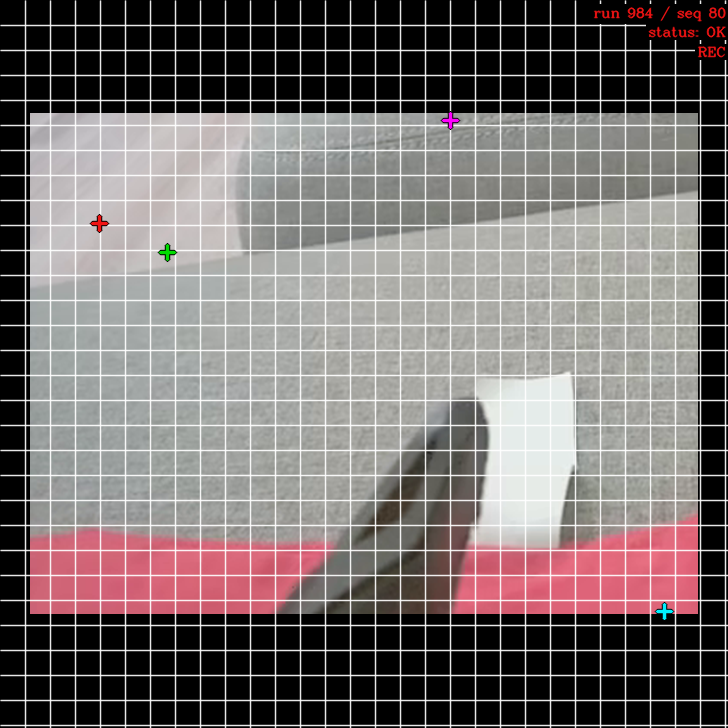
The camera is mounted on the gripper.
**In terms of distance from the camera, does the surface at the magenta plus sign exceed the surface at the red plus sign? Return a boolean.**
false

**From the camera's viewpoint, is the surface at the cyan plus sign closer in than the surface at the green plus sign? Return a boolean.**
true

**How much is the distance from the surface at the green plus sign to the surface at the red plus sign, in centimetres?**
About 20.6 cm apart.

